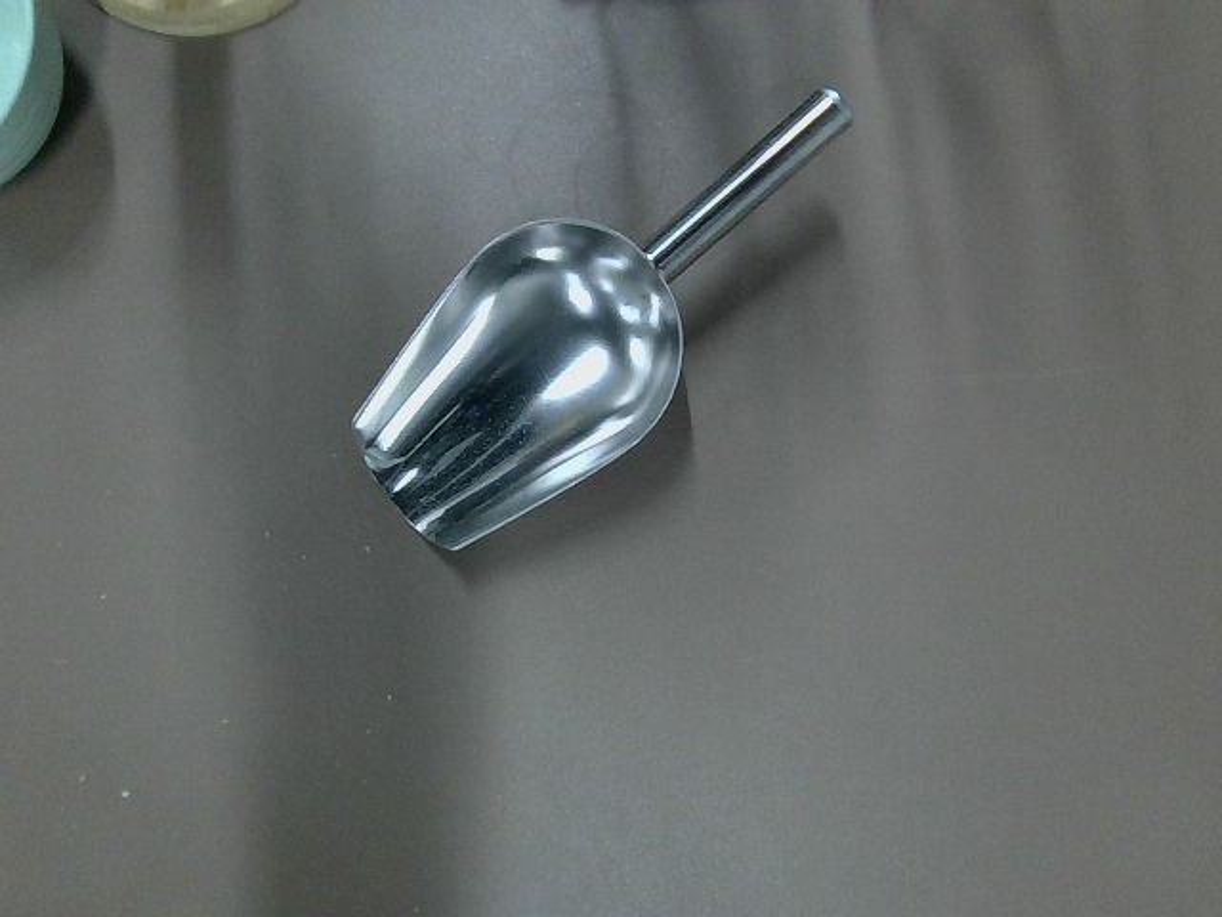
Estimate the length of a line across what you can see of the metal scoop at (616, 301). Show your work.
True size ≈ 7.7 cm
Endpoints: (537, 222), (679, 364)
Size in the image = √((679 − 537)² + (364 − 222)²) = 201 px
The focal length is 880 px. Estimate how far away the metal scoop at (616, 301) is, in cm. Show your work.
Distance = focal length × true size ÷ size in the image = 880 × 7.7 ÷ 201 = 33.7 cm
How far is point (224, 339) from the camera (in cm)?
38.0
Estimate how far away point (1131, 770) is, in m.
0.355
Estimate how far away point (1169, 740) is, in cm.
35.6
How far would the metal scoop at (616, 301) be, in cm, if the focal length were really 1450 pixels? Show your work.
Distance = focal length × true size ÷ size in the image = 1450 × 7.7 ÷ 201 = 55.5 cm
